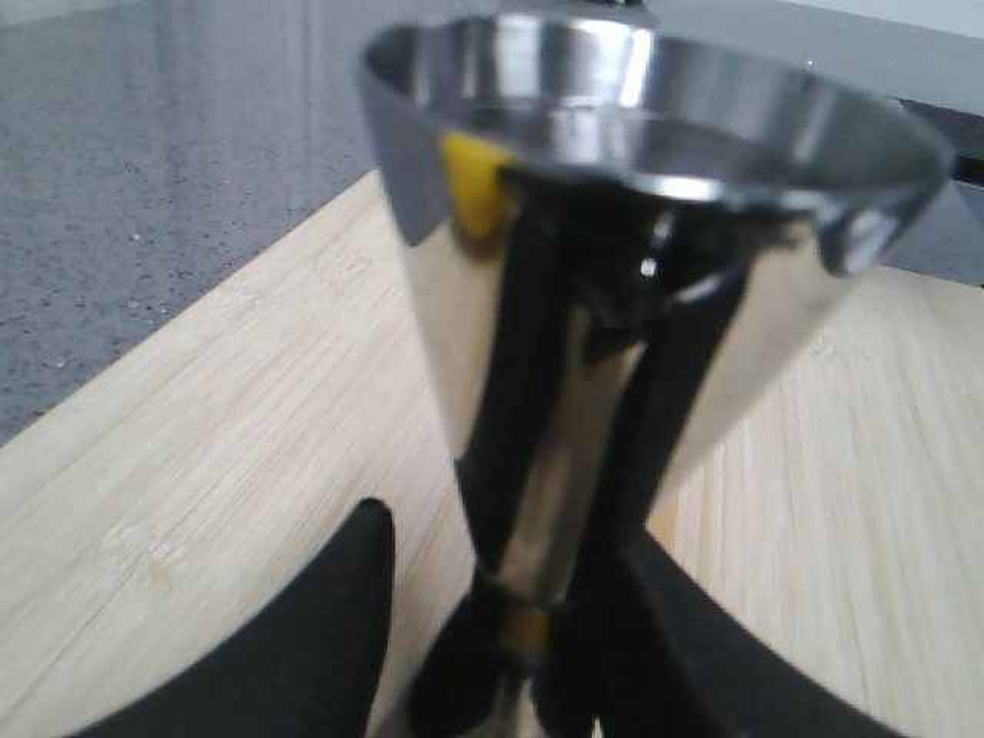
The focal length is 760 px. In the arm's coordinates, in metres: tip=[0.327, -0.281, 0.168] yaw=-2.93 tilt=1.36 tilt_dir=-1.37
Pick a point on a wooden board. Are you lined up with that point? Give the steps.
Wooden board: at (179, 488)
Spot straight below the gripper: (490, 553)
Offset right in the image: about -0.067 m
Offset up in the image: about 0.046 m
Image right, in the arm's axes = (cos(yaw), sin(yaw)) = (cos(-2.93), sin(-2.93)) = (-0.978, -0.210)
Image up, in the arm's axes = (-sin(yaw), cos(yaw)) = (0.210, -0.978)
Move = offset right * image right + offset up * image up = -0.067 * (-0.978, -0.210) + 0.046 * (0.210, -0.978) = (0.075, -0.031) m
New position = tip + move = (0.327, -0.281) + (0.075, -0.031) = (0.402, -0.312) m
Length of the move = sqrt(0.075^2 + (-0.031)^2) = 0.081 m
Lined up (within 0.02 m)? 0.081 >= 0.02, so no
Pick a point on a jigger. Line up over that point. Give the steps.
Jigger: at (637, 208)
Spot straight below the gripper: (490, 553)
Offset right in the image: about 0.001 m
Offset up in the image: about -0.037 m, ignoring height (the point only appears above the landing spot because of the viewpoint)
Image right, in the arm's axes = (cos(yaw), sin(yaw)) = (cos(-2.93), sin(-2.93)) = (-0.978, -0.210)
Image up, in the arm's axes = (-sin(yaw), cos(yaw)) = (0.210, -0.978)
Move = offset right * image right + offset up * image up = 0.001 * (-0.978, -0.210) + (-0.037) * (0.210, -0.978) = (-0.009, 0.036) m
New position = tip + move = (0.327, -0.281) + (-0.009, 0.036) = (0.318, -0.245) m
Length of the move = sqrt((-0.009)^2 + 0.036^2) = 0.037 m
Lined up before the move (within 0.02 m)? 0.037 >= 0.02, so no
